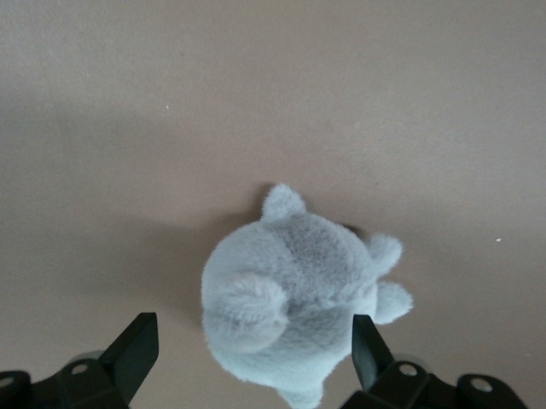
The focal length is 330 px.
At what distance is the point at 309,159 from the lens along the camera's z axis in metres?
0.193

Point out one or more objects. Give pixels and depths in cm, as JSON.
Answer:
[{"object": "plush", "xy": [290, 315], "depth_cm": 14.8}]

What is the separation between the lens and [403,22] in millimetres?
184

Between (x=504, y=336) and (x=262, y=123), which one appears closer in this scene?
(x=262, y=123)

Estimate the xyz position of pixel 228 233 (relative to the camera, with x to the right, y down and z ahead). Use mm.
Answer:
(-28, 15, 196)

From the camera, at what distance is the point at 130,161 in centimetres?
18.1

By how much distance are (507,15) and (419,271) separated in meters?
0.161

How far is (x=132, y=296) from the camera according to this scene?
0.646ft

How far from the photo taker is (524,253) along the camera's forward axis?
0.743 ft

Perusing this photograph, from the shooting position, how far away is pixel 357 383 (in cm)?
23.0

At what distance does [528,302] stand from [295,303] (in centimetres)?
19.5

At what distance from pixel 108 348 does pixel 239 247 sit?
6.7cm

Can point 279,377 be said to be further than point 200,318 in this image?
No

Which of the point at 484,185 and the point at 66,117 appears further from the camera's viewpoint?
the point at 484,185

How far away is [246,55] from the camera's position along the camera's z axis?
178 millimetres

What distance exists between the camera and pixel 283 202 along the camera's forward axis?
0.591 feet

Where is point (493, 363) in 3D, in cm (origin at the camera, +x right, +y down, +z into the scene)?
(16.1, 11.5, 24.3)
